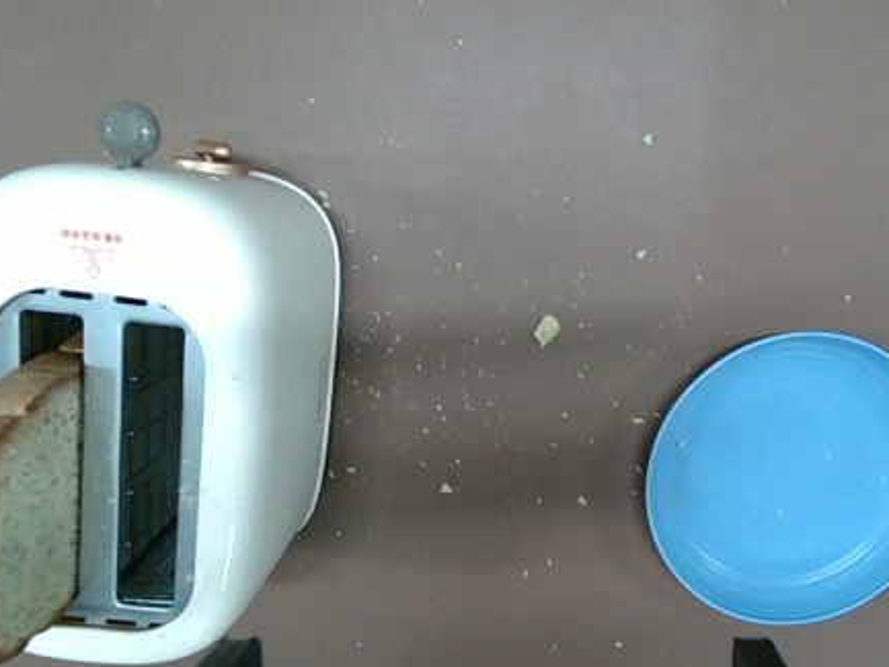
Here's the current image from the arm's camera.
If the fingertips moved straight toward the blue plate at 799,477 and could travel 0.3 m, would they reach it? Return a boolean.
False
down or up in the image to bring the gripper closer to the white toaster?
Up.
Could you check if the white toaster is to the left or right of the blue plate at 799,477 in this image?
Left.
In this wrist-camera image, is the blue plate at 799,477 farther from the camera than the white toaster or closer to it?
Farther.
